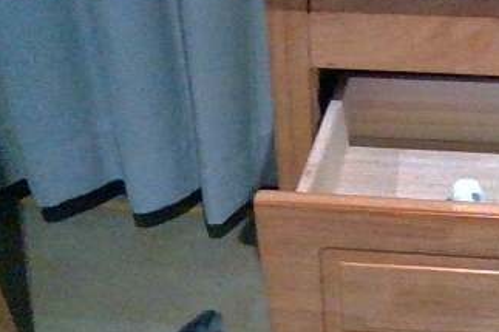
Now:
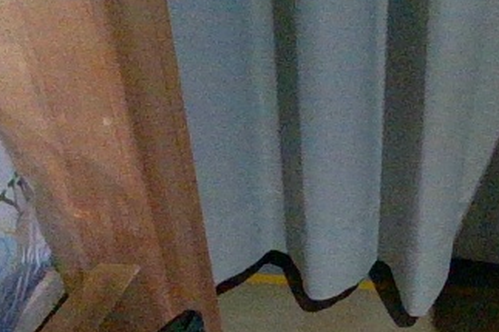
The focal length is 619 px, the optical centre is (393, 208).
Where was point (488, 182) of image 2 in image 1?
out of view
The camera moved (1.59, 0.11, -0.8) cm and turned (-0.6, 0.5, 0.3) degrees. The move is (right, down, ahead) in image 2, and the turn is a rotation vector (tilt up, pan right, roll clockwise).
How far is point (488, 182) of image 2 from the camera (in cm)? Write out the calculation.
Same point in image 1: out of view, so can't triangulate
Depth ~ 83.3 cm
